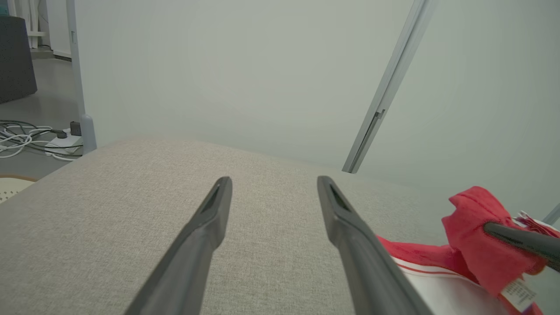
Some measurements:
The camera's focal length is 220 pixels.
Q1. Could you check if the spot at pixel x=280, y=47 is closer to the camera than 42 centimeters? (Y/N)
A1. N

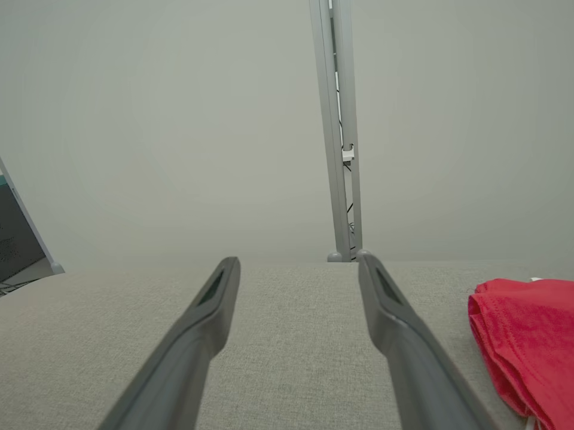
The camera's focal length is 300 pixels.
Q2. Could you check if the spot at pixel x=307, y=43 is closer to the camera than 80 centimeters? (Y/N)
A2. Y

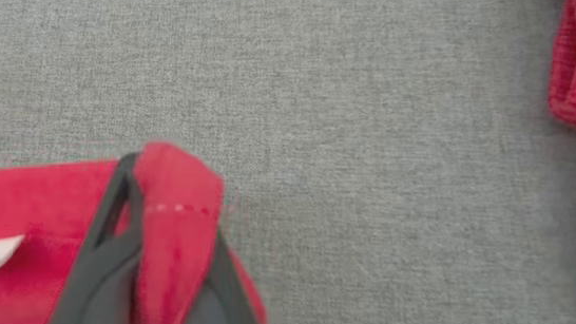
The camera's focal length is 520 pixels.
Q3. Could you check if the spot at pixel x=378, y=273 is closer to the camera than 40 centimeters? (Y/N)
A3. Y

